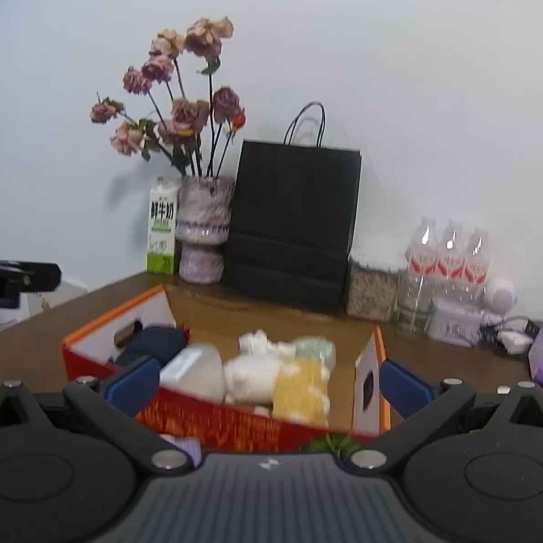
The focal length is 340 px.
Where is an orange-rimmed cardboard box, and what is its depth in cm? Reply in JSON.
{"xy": [224, 420], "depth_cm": 27.1}
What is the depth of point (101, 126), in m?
0.896
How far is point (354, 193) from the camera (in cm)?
61.2
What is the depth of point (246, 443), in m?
0.275
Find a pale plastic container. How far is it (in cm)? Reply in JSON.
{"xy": [195, 372], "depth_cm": 31.2}
